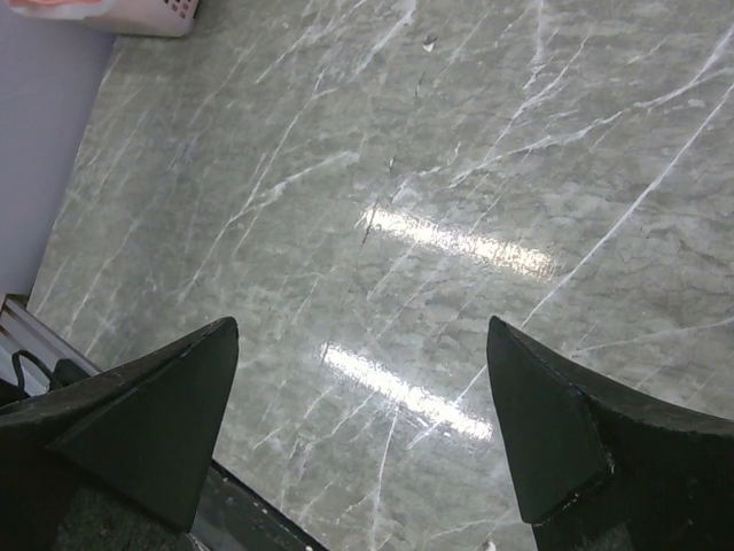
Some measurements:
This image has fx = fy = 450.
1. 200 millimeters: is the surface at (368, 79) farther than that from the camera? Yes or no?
Yes.
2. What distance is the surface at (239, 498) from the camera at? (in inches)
15.7 inches.
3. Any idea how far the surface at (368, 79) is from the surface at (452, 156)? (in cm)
11.8 centimeters.
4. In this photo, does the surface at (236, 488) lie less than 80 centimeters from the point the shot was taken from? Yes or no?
Yes.
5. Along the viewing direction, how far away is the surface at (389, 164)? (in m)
0.380 meters.
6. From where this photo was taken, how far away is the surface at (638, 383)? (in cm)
27.1 centimeters.
